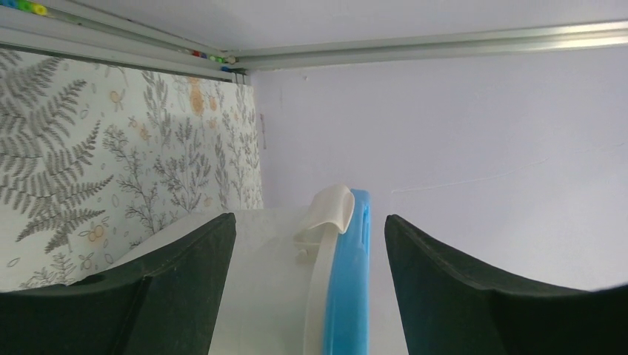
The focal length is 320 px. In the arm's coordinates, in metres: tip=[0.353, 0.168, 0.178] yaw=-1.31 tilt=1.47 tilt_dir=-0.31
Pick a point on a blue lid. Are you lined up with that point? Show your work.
Blue lid: pixel (345, 340)
Where the gripper would land if lowered vertically: (13, 218)
Offset right in the image ≈ 0.013 m
Offset up in the image ≈ -0.057 m
Image right, in the arm's axes = (cos(yaw), sin(yaw)) = (cos(-1.31), sin(-1.31)) = (0.258, -0.966)
Image up, in the arm's axes = (-sin(yaw), cos(yaw)) = (0.966, 0.258)
Move = offset right × image right + offset up × image up = 0.013 × (0.258, -0.966) + (-0.057) × (0.966, 0.258) = (-0.052, -0.027) m
New position = tip + move = (0.353, 0.168) + (-0.052, -0.027) = (0.301, 0.141) m
Distance to move = √((-0.052)² + (-0.027)²) = 0.059 m
Lined up (within 0.02 m)? 0.059 ≥ 0.02, so no
